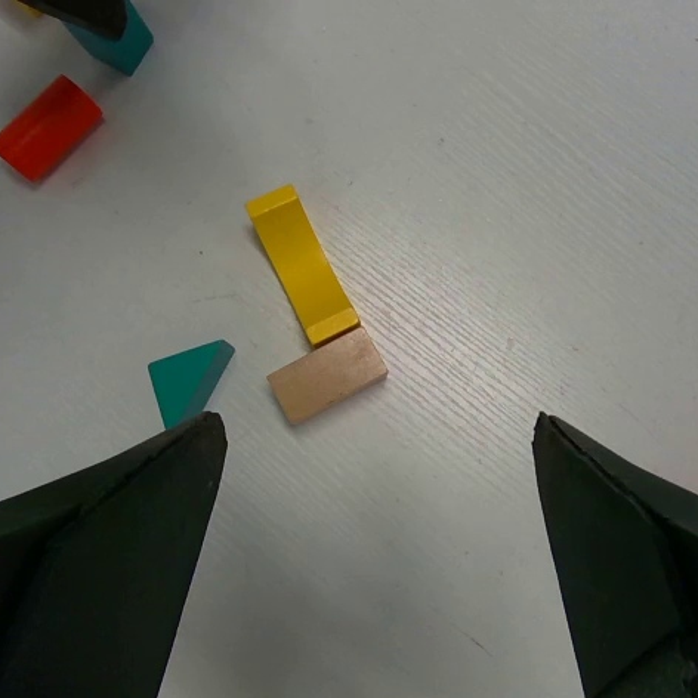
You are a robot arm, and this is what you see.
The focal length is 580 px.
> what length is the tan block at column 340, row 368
Roughly 50 millimeters.
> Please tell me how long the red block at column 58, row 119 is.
Maybe 48 millimeters.
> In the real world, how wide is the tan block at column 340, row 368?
Maybe 25 millimeters.
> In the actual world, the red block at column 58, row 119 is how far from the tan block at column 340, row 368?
Somewhere around 185 millimeters.
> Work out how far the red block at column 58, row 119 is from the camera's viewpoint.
Looks like 278 millimeters.
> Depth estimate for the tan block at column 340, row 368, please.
Estimated at 262 millimeters.
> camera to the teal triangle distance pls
It's about 258 millimeters away.
